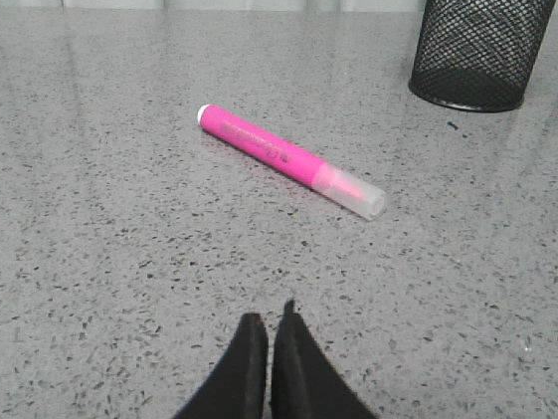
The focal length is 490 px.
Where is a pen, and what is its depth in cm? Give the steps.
Pixel: (290, 161)
Edge pixels: (283, 174), (297, 146)
Size in pixels = √((297 - 283)² + (174 - 146)²) = 31 px
Actual size ≈ 1.6 cm
Depth = focal length × actual size / size in pixels = 490 × 1.6 / 31 = 25.3 cm
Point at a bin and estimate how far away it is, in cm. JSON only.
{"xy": [479, 44], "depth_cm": 32.9}
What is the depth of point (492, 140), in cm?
30.2
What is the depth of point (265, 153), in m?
0.263
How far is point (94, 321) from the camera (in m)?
0.175
